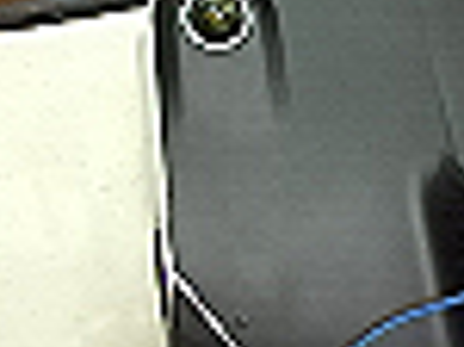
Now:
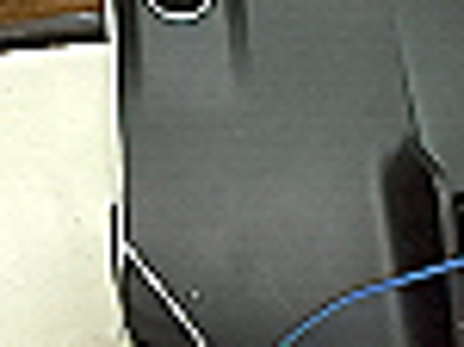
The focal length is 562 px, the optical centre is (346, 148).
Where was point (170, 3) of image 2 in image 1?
[207, 33]
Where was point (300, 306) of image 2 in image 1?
[343, 331]
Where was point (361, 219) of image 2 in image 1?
[402, 241]
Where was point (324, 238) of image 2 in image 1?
[366, 261]
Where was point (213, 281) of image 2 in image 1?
[258, 306]
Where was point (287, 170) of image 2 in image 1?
[327, 194]
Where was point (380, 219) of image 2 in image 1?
[421, 241]
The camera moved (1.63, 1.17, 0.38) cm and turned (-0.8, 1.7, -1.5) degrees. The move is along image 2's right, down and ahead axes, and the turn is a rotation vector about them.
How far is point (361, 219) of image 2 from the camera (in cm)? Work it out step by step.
Same point in image 1: (402, 241)
Lens distortion: small
Corrected for the turn = (402, 241) rotated by (0.8, -1.7, 1.5) degrees = (383, 234)
Parallax in x = 383 - 361 = 22 px
Pixels from centre = 383 - 346 = 37 px
Depth = (focal length * move right - pixels from centre * move ahead) / parallax = (562 * 1.63 - 37 * 0.38) / 22 = (916.06 - 14.06) / 22 = 902 / 22 = 41.0 cm
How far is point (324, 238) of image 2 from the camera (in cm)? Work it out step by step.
Same point in image 1: (366, 261)
Lens distortion: small
Corrected for the turn = (366, 261) rotated by (0.8, -1.7, 1.5) degrees = (346, 253)
Parallax in x = 346 - 324 = 22 px
Pixels from centre = 346 - 346 = 0 px
Depth = (focal length * move right - pixels from centre * move ahead) / parallax = (562 * 1.63 - 0 * 0.38) / 22 = (916.06 - 0) / 22 = 916.06 / 22 = 41.6 cm
